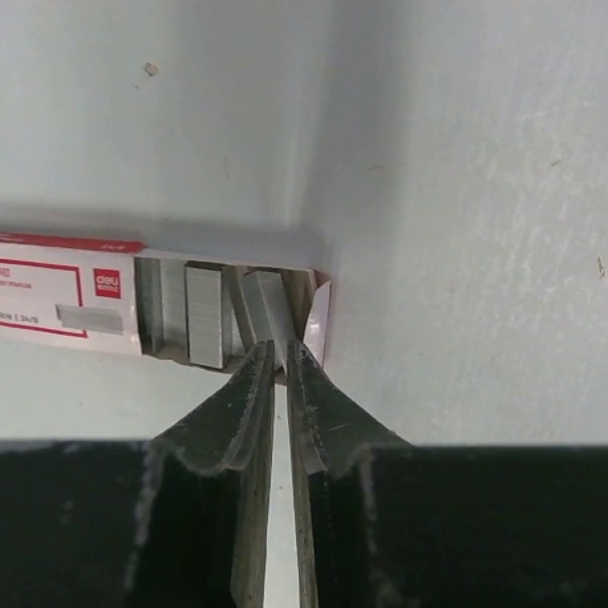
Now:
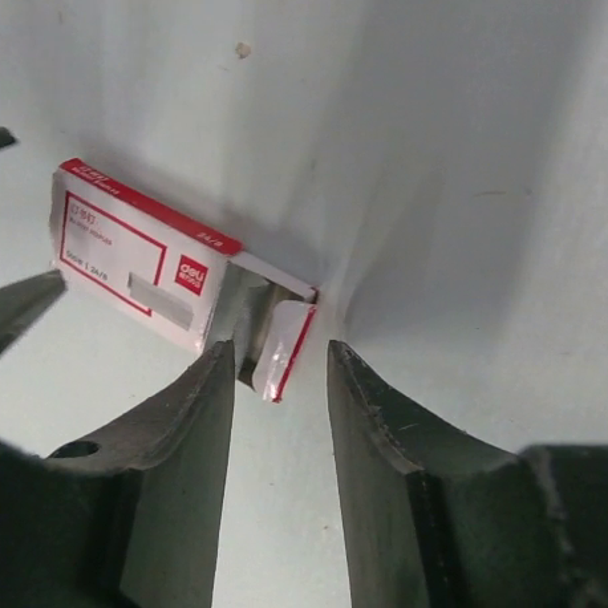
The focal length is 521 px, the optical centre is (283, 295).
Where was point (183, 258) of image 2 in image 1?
[96, 271]
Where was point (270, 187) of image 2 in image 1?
[168, 199]
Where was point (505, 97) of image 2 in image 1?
[348, 103]
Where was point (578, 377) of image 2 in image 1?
[440, 318]
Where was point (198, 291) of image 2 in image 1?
[118, 295]
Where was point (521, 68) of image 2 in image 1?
[355, 80]
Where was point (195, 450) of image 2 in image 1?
on the gripper
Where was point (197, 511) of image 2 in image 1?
on the gripper
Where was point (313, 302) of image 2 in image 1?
moved
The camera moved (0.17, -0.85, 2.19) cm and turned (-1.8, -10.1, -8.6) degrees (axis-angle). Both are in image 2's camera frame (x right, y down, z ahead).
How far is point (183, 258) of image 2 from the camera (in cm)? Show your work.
Match in image 1: (96, 271)
Lens distortion: small
Without the rotation = (96, 271) rotated by (1.8, 10.1, 8.6) degrees = (200, 236)
Disparity in y = 236 - 258 = -22 px
Pixels from centre = 236 - 295 = -59 px
Depth = (focal length * move down - pixels from centre * move ahead) / disparity = (521 * (-0.85) - (-59) * 2.19) / (-22) = (-442.85 - (-129.21)) / (-22) = -313.64 / (-22) = 14.3 cm
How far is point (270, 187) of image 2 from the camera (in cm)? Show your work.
Match in image 1: (168, 199)
Lens distortion: small
Without the rotation = (168, 199) rotated by (1.8, 10.1, 8.6) degrees = (277, 175)
Disparity in y = 175 - 187 = -12 px
Pixels from centre = 175 - 295 = -120 px
Depth = (focal length * move down - pixels from centre * move ahead) / disparity = (521 * (-0.85) - (-120) * 2.19) / (-12) = (-442.85 - (-262.8)) / (-12) = -180.05 / (-12) = 15.0 cm
